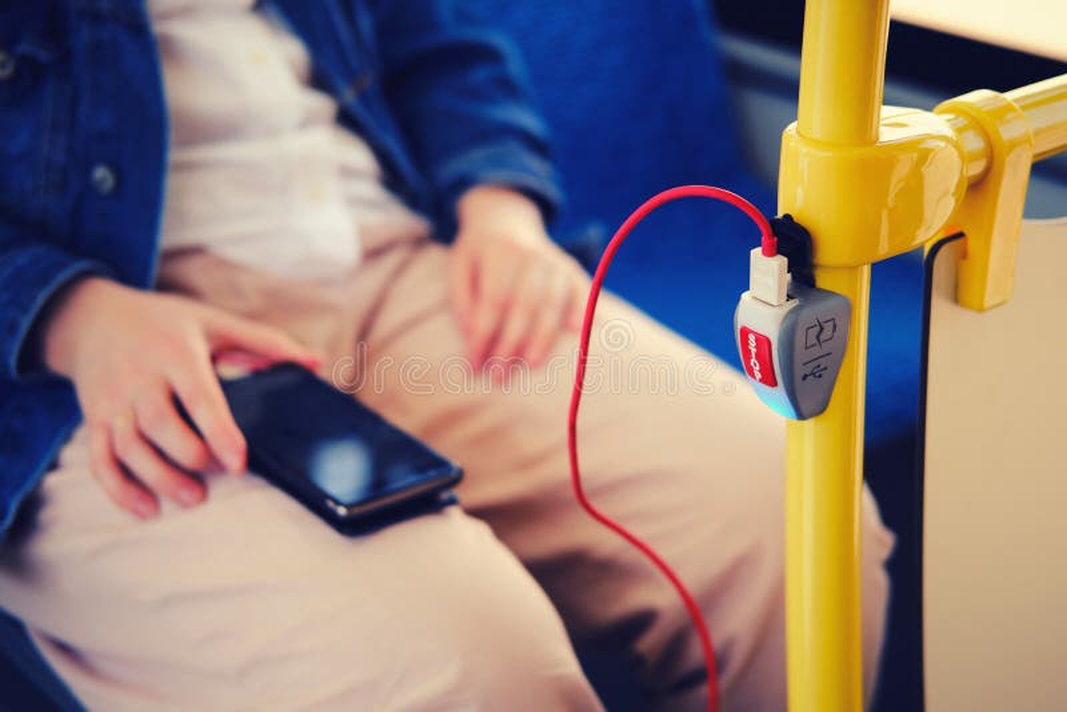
estimated width of the black smartphone at pixel column 336, row 450: 6.2 centimetres
length estimate for the yellow bracket joint at pixel column 991, row 196: 8.9 centimetres
more remote of the yellow bracket joint at pixel column 991, row 196 and the black smartphone at pixel column 336, row 450: the black smartphone
